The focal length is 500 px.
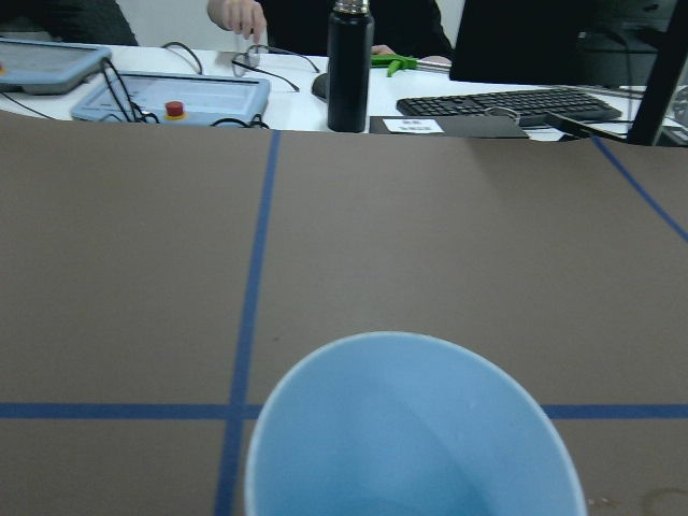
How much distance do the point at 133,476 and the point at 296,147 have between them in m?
0.398

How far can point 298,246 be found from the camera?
418mm

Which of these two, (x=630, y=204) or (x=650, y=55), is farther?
(x=650, y=55)

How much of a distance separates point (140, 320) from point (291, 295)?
4.19 inches

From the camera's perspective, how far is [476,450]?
0.539ft

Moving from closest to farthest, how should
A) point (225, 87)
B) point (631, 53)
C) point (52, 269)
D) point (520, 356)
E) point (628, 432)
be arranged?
point (628, 432) → point (520, 356) → point (52, 269) → point (631, 53) → point (225, 87)

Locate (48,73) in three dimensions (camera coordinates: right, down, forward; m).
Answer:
(-0.535, -0.331, 0.895)

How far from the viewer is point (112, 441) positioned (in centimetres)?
26.9

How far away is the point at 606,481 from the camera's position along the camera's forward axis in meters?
0.267

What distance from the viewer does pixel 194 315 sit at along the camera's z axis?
0.347 meters

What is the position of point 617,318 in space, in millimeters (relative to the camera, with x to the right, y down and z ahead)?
(204, 47, 370)

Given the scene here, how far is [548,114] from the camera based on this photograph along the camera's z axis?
32.15 inches

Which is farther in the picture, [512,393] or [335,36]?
[335,36]

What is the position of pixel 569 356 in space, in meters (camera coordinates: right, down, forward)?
(0.153, 0.068, 0.337)

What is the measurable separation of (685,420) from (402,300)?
19.1cm

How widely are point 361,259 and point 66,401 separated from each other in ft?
0.752

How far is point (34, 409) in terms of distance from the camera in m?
0.281

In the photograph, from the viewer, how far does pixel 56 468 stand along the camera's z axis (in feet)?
0.837

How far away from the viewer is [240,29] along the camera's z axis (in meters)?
1.020

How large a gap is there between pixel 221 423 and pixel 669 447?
0.845ft

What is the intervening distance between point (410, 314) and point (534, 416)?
0.213m

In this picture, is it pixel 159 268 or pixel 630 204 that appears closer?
pixel 159 268

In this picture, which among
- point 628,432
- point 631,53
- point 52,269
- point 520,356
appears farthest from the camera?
point 631,53
